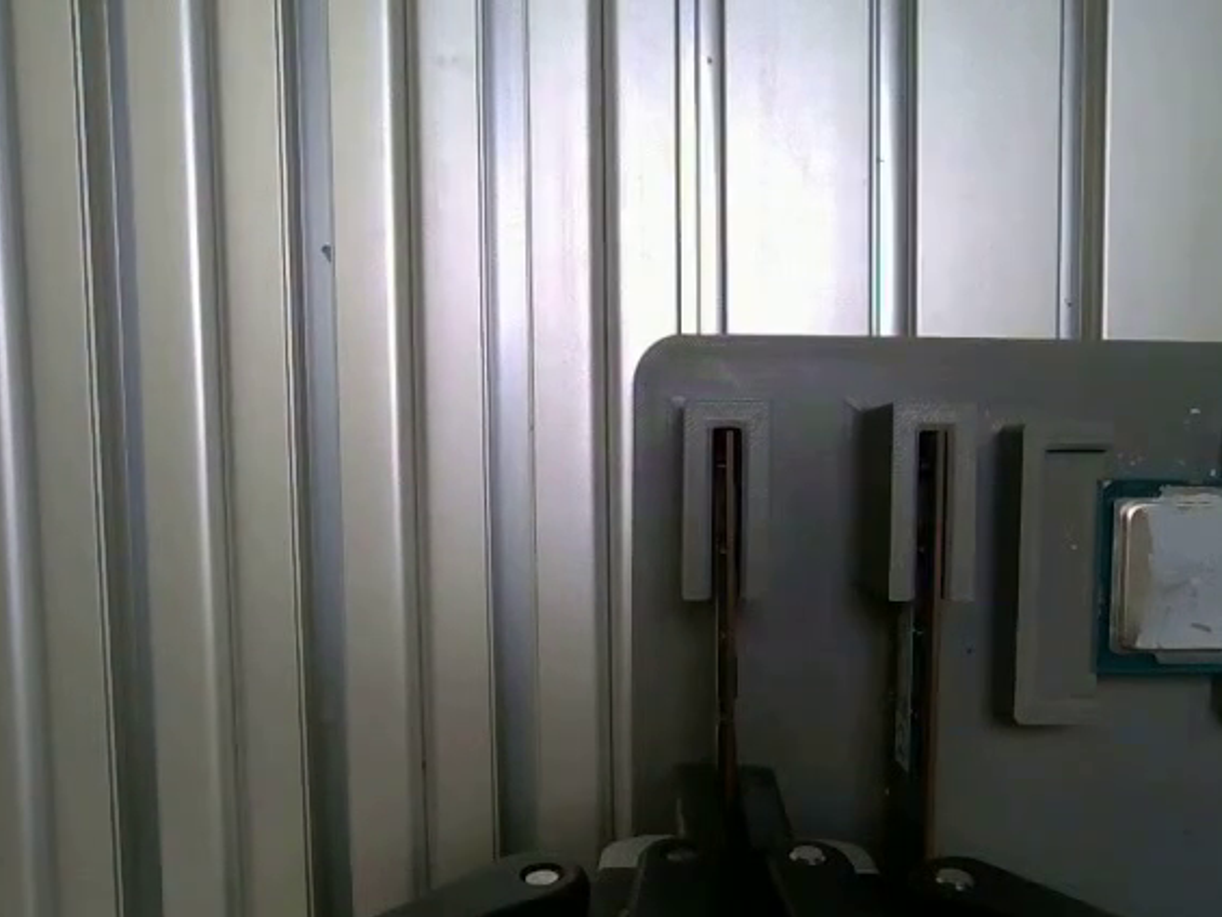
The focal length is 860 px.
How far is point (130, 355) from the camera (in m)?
0.171
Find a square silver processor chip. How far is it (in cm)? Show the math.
Pixel: (1194, 561)
Edge pixels: (1192, 657), (1197, 488)
Size in the image = √((1197 - 1192)² + (657 - 488)²) = 169 px
Actual size ≈ 3.2 cm
Depth = focal length × actual size / size in the image = 860 × 3.2 / 169 = 16.3 cm
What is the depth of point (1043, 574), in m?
0.161
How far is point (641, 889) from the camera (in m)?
0.108
